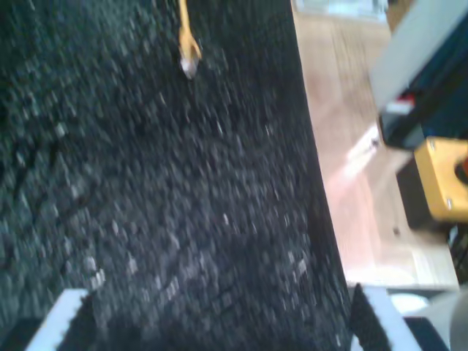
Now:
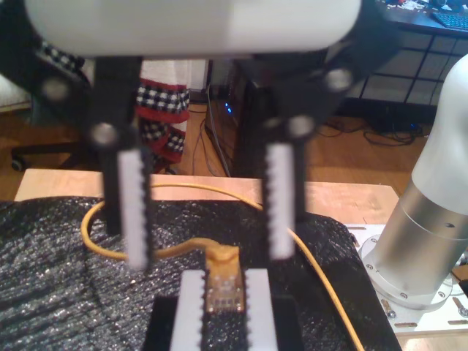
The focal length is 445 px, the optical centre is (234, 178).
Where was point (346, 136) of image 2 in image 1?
out of view
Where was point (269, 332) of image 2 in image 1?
moved
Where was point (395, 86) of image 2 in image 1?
out of view
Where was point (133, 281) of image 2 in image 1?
out of view
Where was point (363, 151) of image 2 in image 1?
out of view
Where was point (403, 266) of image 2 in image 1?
out of view
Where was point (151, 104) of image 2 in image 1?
out of view
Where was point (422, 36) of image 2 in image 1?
out of view
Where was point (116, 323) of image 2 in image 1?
out of view
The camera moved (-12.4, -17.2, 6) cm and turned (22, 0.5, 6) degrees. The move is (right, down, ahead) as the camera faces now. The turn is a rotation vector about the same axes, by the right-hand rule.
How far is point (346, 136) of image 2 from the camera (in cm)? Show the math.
Match in image 1: out of view, so can't triangulate
Estimated depth ≈ 240.5 cm
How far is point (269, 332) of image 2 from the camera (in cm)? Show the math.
Match in image 1: it moved, so can't triangulate
Estimated depth ≈ 10.4 cm
